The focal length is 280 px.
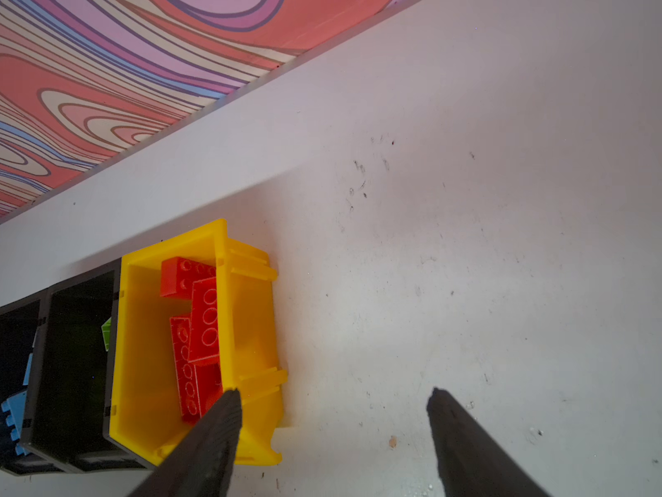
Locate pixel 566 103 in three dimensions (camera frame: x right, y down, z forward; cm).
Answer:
(18.8, -10.8, 22.1)

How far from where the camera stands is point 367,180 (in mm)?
273

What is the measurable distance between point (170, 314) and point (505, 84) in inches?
14.72

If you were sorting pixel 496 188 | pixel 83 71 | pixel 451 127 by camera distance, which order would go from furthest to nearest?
pixel 83 71, pixel 451 127, pixel 496 188

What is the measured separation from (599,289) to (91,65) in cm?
57.1

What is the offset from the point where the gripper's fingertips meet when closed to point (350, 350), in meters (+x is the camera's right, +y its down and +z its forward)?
(0.017, 0.033, 0.148)

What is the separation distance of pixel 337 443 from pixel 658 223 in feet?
0.895

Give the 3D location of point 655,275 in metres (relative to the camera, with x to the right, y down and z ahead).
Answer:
(0.209, 0.016, 0.179)

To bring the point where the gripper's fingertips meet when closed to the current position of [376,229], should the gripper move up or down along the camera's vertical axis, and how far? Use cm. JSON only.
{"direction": "up", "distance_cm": 6.6}

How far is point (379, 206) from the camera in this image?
0.262 metres

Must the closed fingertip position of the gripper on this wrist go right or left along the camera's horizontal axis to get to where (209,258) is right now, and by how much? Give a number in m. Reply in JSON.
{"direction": "left", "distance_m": 0.115}

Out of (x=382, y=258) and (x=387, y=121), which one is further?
(x=387, y=121)

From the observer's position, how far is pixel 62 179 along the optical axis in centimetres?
53.2

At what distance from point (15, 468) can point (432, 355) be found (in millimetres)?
483

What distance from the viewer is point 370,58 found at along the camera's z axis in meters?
0.306

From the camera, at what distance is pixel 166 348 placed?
27.0 cm

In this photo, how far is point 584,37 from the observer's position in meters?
0.227

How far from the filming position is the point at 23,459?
312mm

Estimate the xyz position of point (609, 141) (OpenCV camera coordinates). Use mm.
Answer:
(205, -73, 205)

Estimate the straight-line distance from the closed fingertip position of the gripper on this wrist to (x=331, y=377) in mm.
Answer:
159

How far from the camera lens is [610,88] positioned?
0.212 m

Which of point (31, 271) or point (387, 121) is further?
point (31, 271)

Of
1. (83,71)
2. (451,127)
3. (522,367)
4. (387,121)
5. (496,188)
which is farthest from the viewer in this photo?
(83,71)

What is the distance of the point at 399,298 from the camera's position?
237mm

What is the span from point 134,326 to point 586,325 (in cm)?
35.1

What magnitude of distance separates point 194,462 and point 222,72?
43.7 cm

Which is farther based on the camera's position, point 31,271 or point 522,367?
point 31,271
